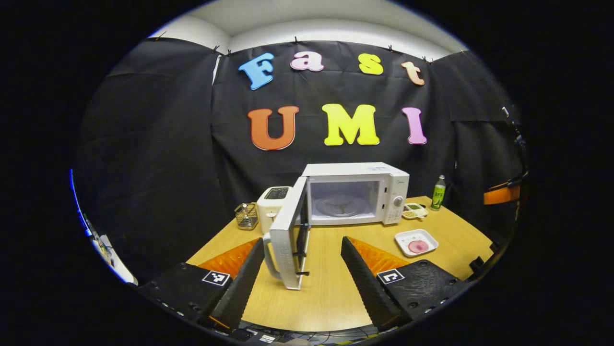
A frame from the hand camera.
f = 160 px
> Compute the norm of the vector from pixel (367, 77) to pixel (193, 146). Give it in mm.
Approx. 1170 mm.
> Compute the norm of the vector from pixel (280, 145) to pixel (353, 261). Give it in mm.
Approx. 816 mm.
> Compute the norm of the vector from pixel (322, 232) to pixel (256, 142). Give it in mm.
Approx. 652 mm.
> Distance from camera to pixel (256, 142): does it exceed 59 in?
Nope.
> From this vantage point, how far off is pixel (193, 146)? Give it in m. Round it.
Approx. 0.66 m.
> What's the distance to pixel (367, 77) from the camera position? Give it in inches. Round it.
Approx. 30 in.
